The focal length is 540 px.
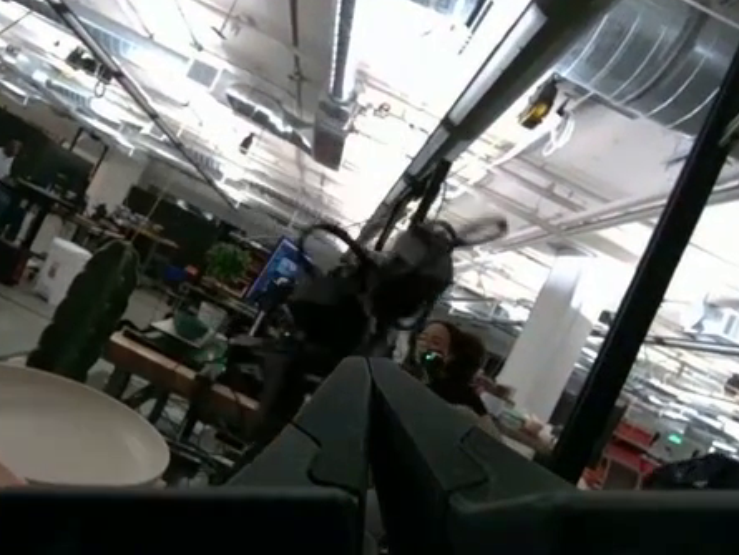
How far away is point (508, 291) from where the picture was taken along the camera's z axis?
5.425 metres

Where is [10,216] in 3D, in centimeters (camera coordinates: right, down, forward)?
(-356.0, -60.4, 503.1)

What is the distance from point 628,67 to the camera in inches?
87.50

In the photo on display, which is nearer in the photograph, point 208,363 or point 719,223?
point 208,363

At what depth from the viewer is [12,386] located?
1.448 ft

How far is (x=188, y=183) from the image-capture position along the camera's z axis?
5.260m

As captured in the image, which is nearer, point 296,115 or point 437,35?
point 437,35

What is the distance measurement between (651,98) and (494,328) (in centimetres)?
330.2

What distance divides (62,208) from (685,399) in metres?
6.120

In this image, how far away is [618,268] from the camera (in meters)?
4.813

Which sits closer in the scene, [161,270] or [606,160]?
[606,160]

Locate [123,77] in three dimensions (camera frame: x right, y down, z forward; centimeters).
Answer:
(-242.2, -197.1, 511.8)

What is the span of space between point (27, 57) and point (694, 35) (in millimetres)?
5592

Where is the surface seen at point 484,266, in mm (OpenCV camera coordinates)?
(1113, -104, 5425)

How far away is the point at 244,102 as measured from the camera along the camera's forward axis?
203.07 inches

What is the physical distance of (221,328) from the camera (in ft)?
7.038

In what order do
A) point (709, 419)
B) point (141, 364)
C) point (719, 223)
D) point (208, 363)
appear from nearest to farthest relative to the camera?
point (141, 364), point (208, 363), point (719, 223), point (709, 419)

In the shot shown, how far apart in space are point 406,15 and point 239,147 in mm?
2768

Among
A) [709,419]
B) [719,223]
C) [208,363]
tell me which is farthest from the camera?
[709,419]

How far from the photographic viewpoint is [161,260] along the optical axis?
5081mm

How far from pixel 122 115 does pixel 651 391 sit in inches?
224.03

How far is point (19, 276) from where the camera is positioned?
4.832 m

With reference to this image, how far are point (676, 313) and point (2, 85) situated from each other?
673.1 centimetres
